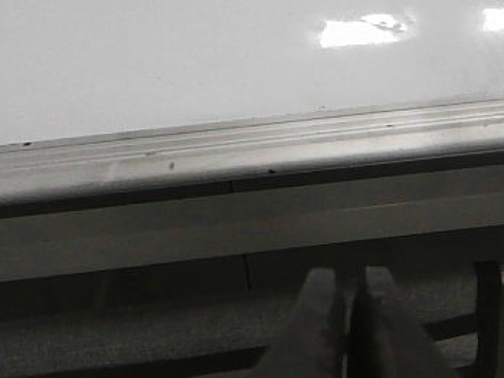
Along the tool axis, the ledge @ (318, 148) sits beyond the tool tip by 13.3cm.
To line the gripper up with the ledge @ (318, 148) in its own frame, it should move 0.8cm left and 2.6cm down.
